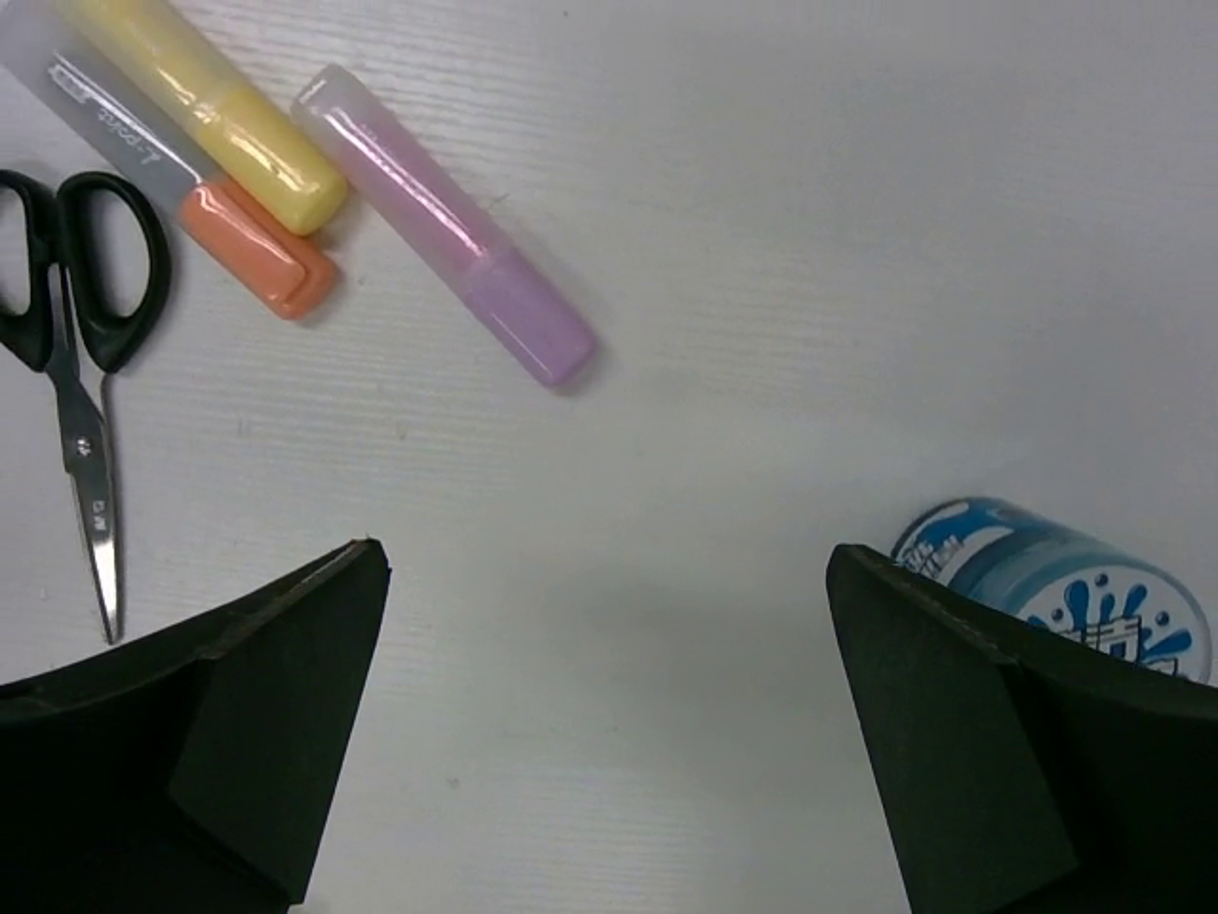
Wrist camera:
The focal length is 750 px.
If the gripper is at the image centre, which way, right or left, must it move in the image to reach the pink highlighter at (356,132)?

left

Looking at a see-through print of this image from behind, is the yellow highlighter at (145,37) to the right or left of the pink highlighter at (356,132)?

right

